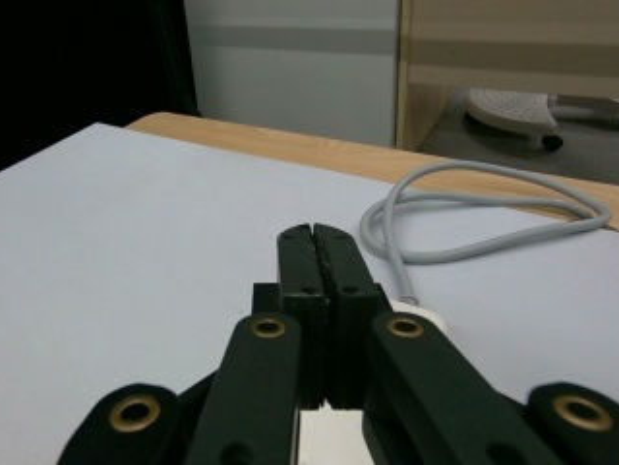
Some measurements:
Distance of pixel (447, 134) from the lens? -> Around 1.75 m.
Camera distance of pixel (244, 216)? -> Around 0.34 m.
Verify: pixel (353, 113) has smaller depth from the camera than pixel (465, 336). -> No.
I wonder if pixel (378, 61) is further away from the camera than pixel (538, 152). -> No.
Camera-to-pixel (134, 159) range? -> Around 0.44 m.
how far pixel (244, 216) from pixel (353, 113) -> Around 1.22 m.
Tell me the distance between pixel (378, 61) and pixel (134, 159). -> Around 1.10 m.
